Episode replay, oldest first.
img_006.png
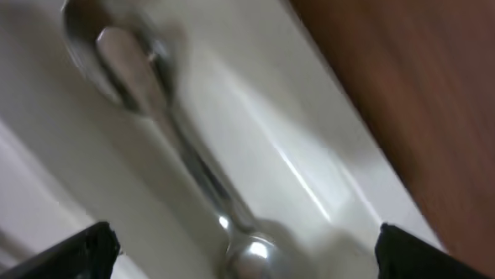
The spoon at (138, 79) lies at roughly 149 mm from the camera.
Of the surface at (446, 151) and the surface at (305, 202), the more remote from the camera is the surface at (446, 151).
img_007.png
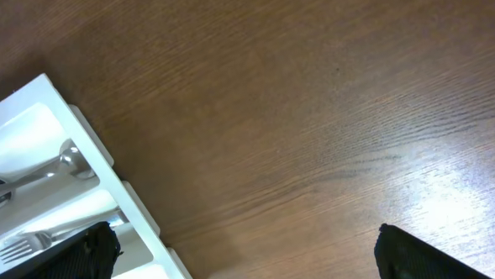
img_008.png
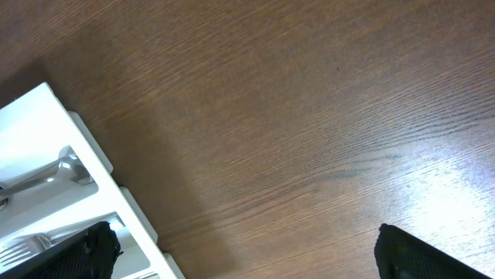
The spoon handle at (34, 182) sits 355 mm from the camera.
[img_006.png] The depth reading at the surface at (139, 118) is 152 mm.
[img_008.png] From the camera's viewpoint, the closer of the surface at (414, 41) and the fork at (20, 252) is the surface at (414, 41).
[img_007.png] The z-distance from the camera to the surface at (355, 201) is 307 mm.
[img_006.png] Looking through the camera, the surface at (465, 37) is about 199 mm away.
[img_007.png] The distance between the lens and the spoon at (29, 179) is 339 mm.
